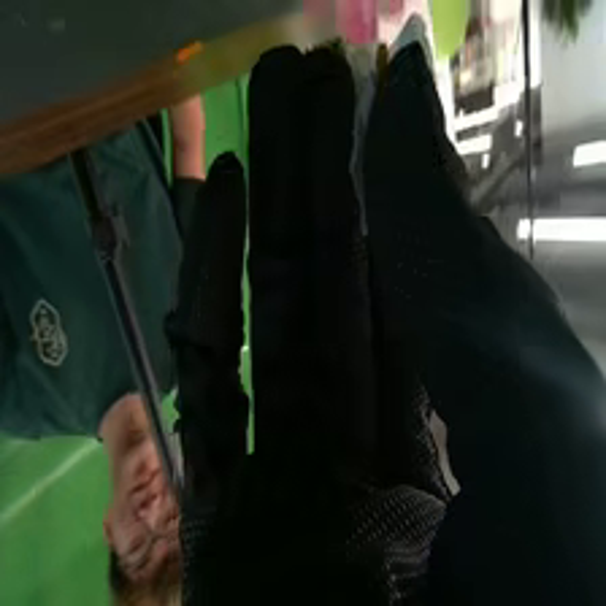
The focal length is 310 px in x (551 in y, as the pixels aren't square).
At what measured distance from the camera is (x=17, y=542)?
104.9 cm

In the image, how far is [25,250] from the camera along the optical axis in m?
0.56

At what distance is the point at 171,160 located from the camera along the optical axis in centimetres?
72.5

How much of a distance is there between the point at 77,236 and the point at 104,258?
0.34m

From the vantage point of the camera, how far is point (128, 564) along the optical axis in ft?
1.97

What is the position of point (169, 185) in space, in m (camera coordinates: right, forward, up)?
(-0.325, 0.725, 0.155)

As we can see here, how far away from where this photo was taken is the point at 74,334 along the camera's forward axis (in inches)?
23.81

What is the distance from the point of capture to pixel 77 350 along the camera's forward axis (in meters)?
0.61

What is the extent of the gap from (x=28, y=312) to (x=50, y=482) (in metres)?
0.76

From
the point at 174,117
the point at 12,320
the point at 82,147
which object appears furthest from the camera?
the point at 174,117

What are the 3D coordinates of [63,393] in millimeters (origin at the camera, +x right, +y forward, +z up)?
(-494, 618, -106)

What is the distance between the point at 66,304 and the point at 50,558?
0.87 meters

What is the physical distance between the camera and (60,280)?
58.3 centimetres

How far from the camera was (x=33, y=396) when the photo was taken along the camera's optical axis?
59.8cm

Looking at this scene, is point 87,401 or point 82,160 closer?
point 82,160

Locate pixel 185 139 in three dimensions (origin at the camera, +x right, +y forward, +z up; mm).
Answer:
(-282, 712, 213)

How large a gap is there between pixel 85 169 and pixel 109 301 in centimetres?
35.6

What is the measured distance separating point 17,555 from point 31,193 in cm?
92.9

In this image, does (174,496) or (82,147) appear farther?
(174,496)

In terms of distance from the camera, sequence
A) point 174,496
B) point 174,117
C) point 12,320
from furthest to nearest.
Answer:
1. point 174,117
2. point 12,320
3. point 174,496

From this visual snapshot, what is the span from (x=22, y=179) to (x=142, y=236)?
0.20 metres

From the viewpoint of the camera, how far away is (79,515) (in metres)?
1.15
